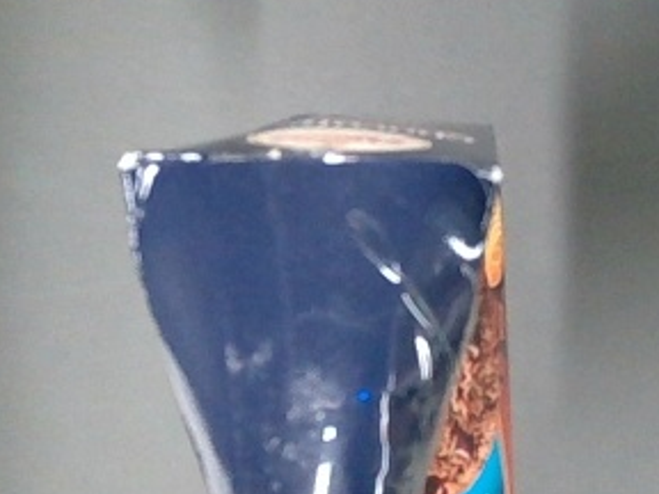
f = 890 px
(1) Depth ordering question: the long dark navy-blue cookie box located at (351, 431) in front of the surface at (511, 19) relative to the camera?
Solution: Yes.
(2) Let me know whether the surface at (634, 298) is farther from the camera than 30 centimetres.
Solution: Yes.
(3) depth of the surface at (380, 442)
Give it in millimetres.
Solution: 108 millimetres or so.
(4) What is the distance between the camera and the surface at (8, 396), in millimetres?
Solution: 596 millimetres or so.
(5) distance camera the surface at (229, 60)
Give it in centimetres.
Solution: I'd estimate 53.9 centimetres.
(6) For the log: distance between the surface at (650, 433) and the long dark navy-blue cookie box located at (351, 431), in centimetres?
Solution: Approximately 46.8 centimetres.
